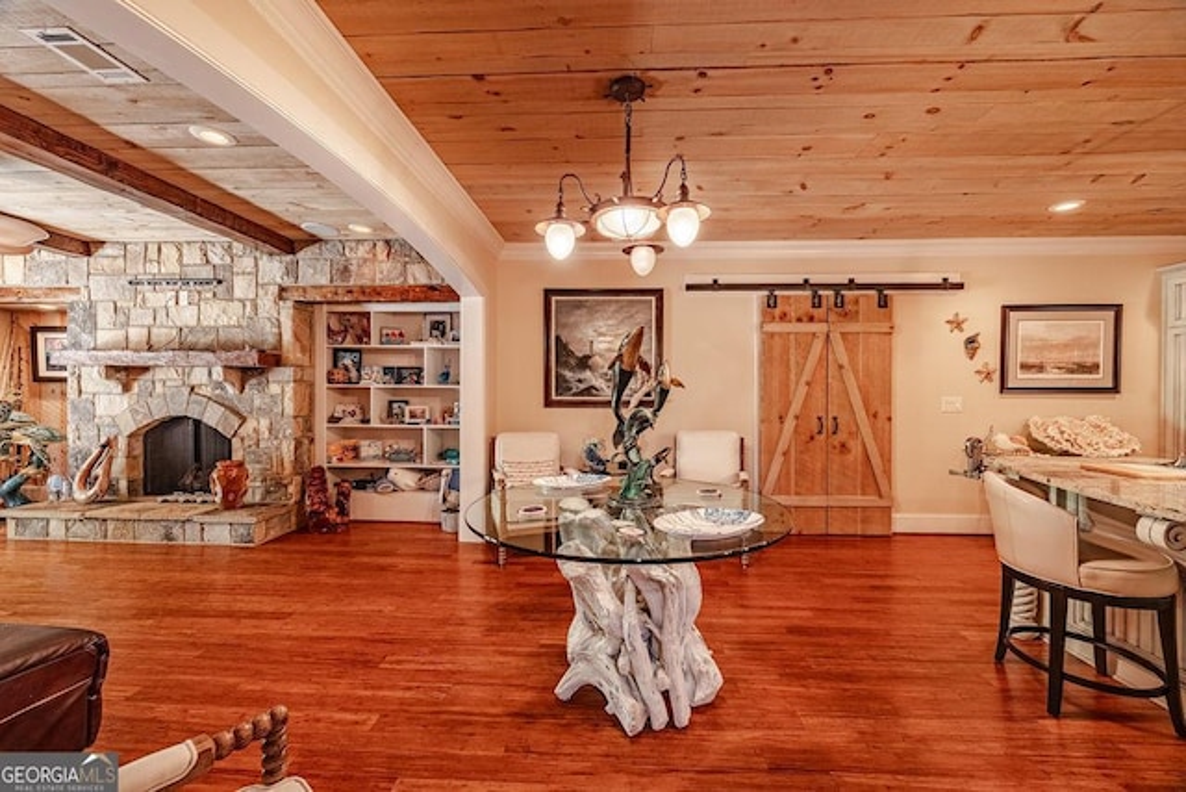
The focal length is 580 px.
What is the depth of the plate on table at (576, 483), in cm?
277.9
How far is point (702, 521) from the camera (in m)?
2.035
